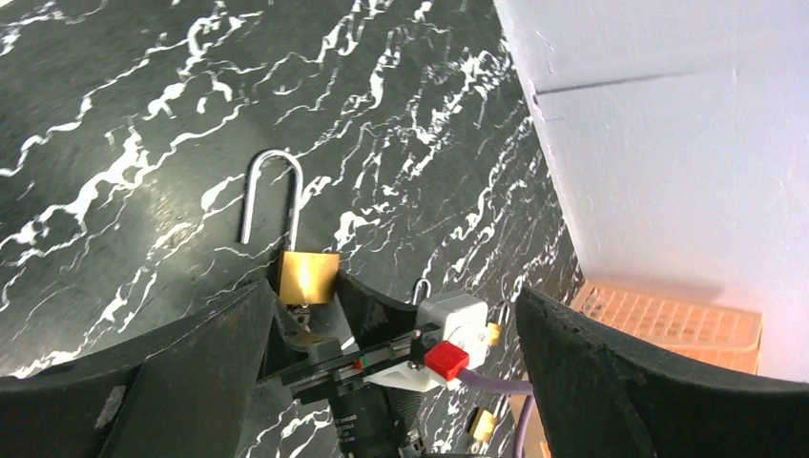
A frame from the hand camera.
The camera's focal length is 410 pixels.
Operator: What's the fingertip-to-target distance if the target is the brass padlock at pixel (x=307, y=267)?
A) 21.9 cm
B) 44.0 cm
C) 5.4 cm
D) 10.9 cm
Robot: A) 21.9 cm
